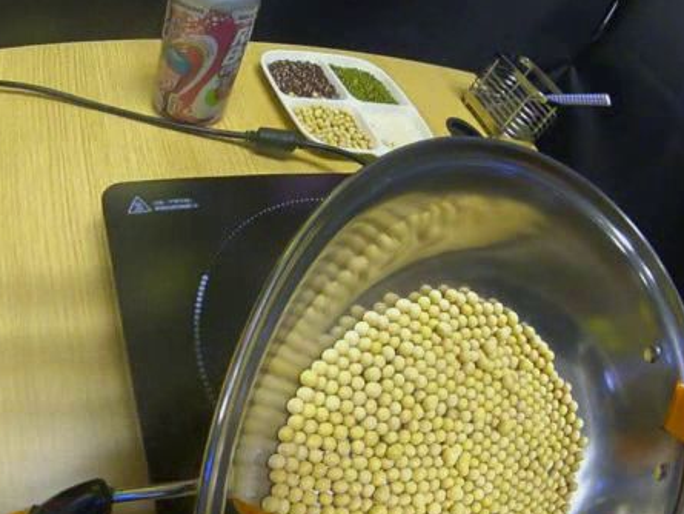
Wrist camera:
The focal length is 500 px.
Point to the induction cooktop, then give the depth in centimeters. (169, 273), 23 centimetres
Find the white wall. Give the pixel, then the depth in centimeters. There isn't a white wall in this view.
